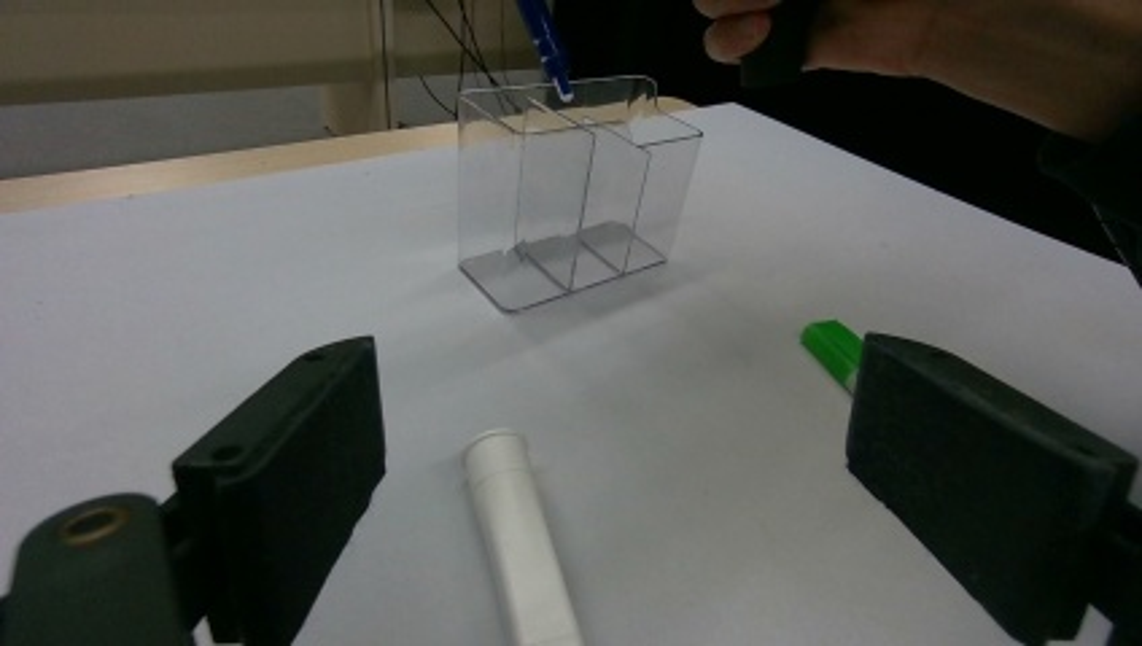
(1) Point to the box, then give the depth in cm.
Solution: [580, 189], 29.4 cm
